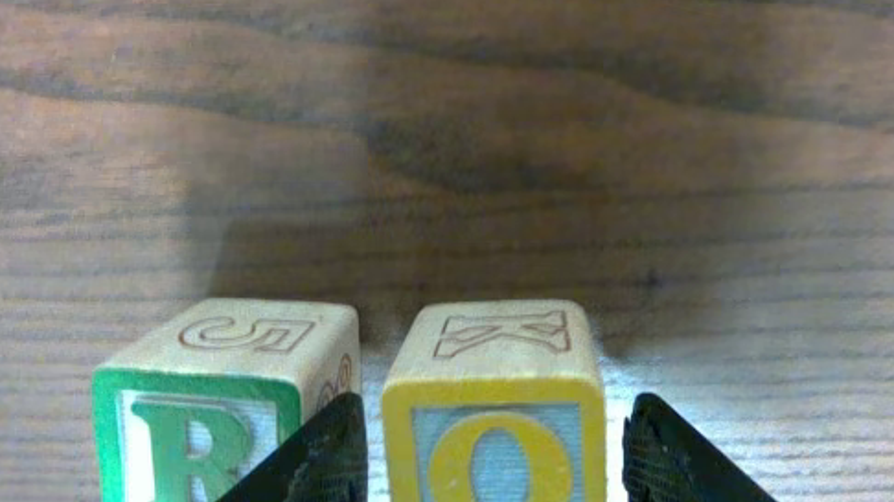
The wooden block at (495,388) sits 21 mm from the gripper's fingertips.
